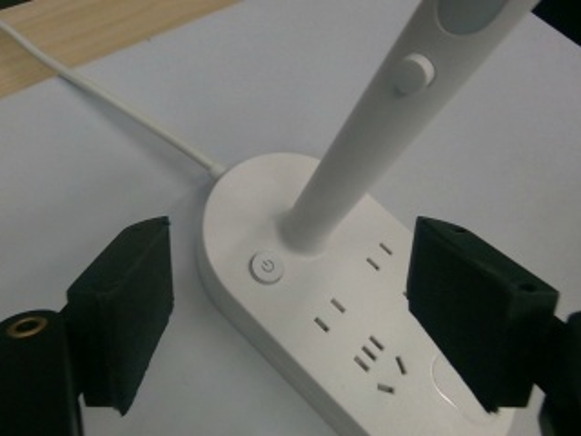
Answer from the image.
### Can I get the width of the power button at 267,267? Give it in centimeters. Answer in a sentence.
The power button at 267,267 is roughly 1.6 cm across.

